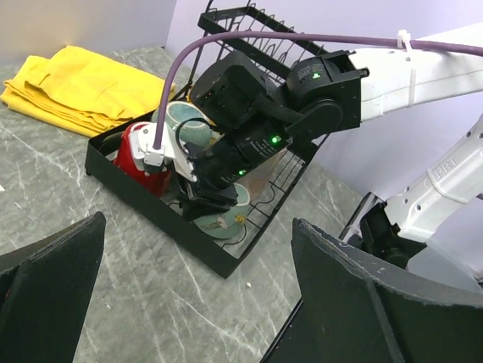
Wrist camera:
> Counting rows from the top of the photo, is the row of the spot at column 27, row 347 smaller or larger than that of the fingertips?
The row number is larger for the spot at column 27, row 347.
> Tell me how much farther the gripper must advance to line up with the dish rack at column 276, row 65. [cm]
About 35.9 cm, forward only.
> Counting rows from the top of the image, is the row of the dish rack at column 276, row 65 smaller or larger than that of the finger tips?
The row number is smaller for the dish rack at column 276, row 65.
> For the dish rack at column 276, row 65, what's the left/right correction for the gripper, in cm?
9.7 cm right.
